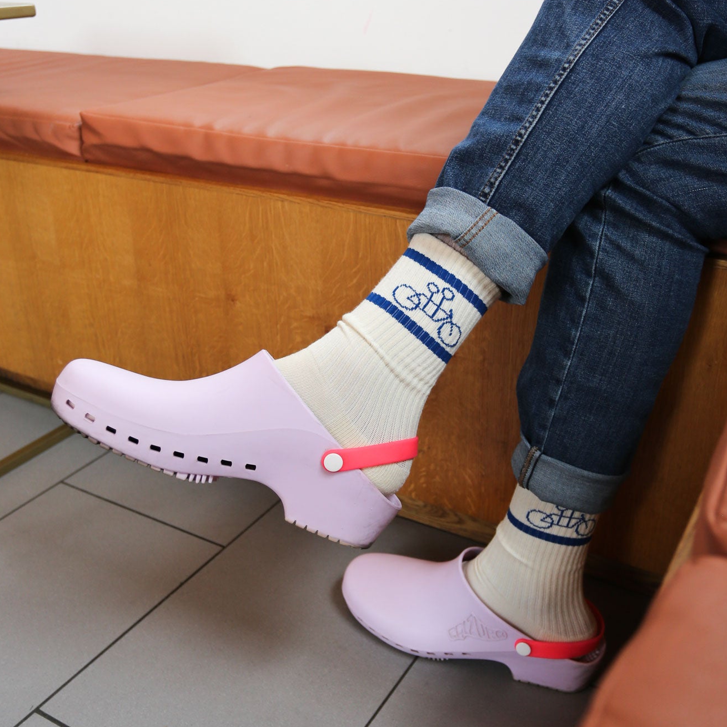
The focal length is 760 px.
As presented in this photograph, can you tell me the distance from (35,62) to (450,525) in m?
1.12

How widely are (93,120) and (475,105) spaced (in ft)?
1.56

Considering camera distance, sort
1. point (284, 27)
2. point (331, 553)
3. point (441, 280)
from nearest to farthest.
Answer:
point (441, 280), point (331, 553), point (284, 27)

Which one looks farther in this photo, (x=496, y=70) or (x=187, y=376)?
(x=496, y=70)

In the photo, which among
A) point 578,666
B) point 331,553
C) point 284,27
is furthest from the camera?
point 284,27

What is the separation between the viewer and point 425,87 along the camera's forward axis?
111 centimetres

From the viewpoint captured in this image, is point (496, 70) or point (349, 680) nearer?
point (349, 680)

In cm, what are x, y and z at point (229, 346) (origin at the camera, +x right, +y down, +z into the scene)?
(-18, -2, 100)

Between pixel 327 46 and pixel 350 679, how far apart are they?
3.75ft

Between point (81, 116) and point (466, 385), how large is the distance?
594 millimetres

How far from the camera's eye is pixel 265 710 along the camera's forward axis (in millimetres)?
709

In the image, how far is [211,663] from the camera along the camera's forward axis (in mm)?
761

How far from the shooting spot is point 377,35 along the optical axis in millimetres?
1385

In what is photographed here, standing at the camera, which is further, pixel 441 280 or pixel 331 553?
pixel 331 553

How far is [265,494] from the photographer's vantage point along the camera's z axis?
3.39 feet

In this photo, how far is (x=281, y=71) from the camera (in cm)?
128

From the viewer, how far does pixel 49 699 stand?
2.37 ft

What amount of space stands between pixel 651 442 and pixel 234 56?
3.86 ft

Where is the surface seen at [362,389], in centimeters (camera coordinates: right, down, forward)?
(0, 2, 60)

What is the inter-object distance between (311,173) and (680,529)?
21.6 inches

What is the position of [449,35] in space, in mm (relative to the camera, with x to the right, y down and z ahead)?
(148, -567, 1322)

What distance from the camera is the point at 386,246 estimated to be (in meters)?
0.82

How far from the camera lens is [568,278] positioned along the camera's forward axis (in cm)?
62
